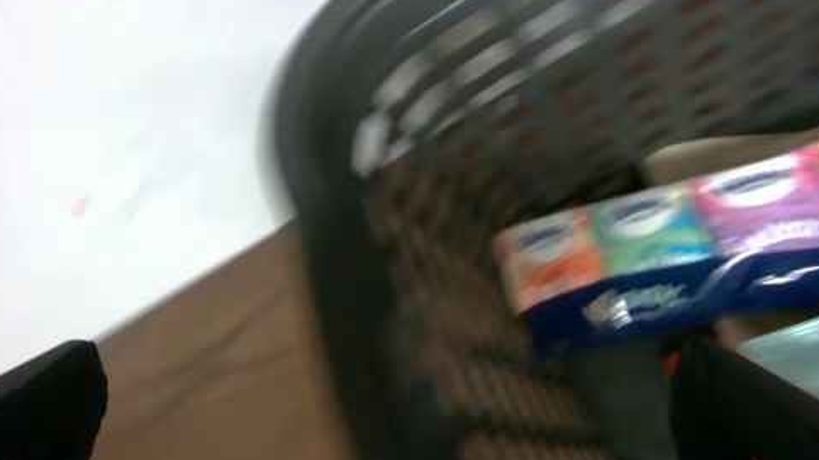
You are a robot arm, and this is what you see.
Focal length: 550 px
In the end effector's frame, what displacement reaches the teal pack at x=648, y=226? Right: 6.0 in; down: 3.0 in; forward: 7.0 in.
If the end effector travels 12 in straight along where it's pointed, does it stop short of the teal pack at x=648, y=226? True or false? False.
